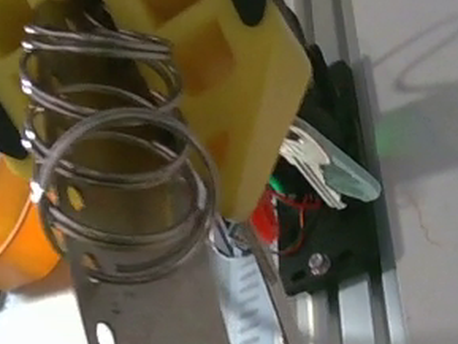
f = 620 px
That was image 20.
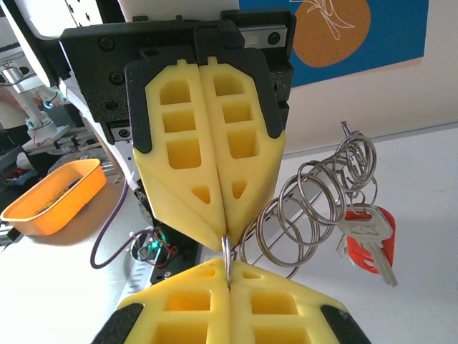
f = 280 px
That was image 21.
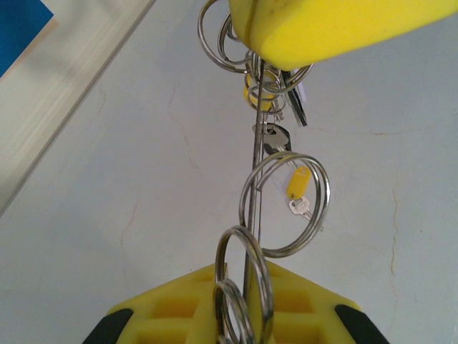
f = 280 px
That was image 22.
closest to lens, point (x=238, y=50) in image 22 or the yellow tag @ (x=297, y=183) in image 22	the yellow tag @ (x=297, y=183) in image 22
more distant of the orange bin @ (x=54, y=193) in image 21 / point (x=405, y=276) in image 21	the orange bin @ (x=54, y=193) in image 21
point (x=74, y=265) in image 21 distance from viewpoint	21.6 in
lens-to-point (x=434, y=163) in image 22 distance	12.8 in
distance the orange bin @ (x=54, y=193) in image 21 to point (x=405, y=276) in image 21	32.7 in
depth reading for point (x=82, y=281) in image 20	3.1 in
